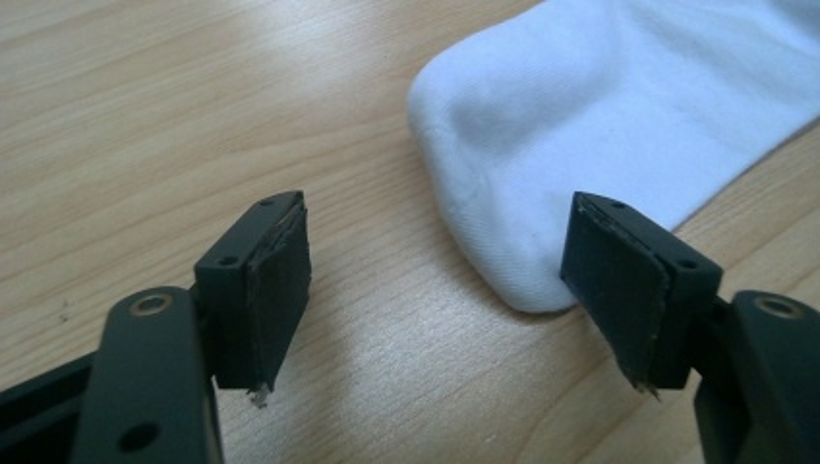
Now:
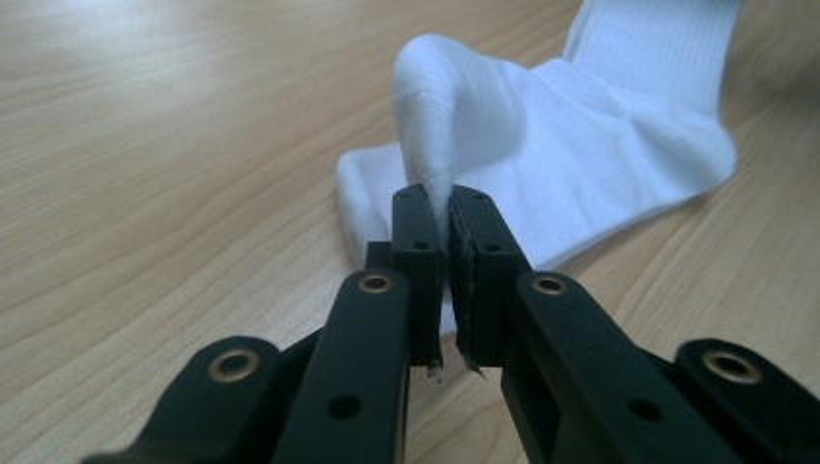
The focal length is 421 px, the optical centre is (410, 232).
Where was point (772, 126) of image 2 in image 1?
out of view
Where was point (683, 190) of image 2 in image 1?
out of view
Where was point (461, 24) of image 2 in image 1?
out of view
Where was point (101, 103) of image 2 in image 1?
[355, 194]
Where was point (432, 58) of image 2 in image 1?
moved
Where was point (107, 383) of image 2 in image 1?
out of view
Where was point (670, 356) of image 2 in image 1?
out of view
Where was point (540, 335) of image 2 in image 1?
on the gripper
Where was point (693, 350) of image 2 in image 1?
on the gripper
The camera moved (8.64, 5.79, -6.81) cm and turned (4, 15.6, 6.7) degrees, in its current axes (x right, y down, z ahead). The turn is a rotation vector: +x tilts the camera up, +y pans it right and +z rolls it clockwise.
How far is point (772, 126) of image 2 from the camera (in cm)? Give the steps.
In image 1: out of view, so can't triangulate
Depth ≈ 24.0 cm
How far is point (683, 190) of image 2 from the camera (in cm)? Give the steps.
In image 1: out of view, so can't triangulate
Depth ≈ 19.4 cm
